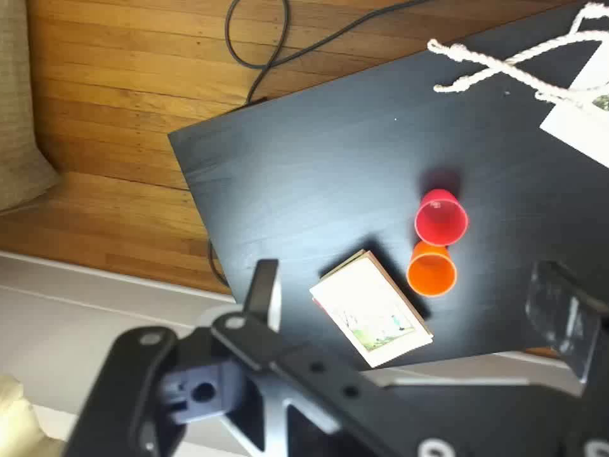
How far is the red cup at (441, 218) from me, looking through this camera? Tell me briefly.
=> The red cup at (441, 218) is at a depth of 30.2 inches.
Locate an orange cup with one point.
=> (432, 273)
